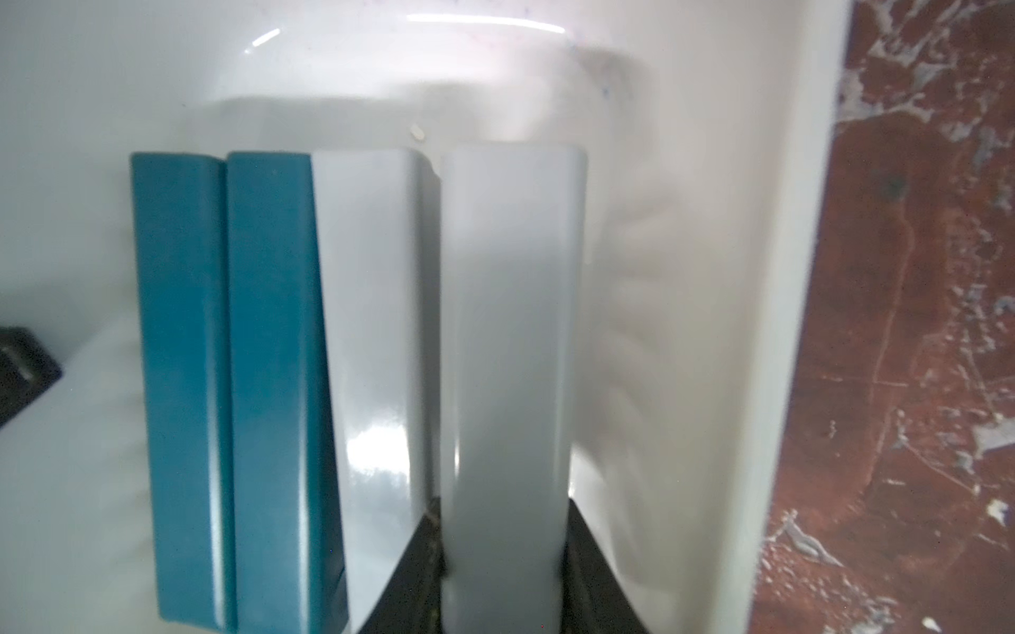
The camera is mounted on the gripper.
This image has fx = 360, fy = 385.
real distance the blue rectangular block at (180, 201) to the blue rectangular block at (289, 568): 10 centimeters
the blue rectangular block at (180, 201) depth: 9 centimeters
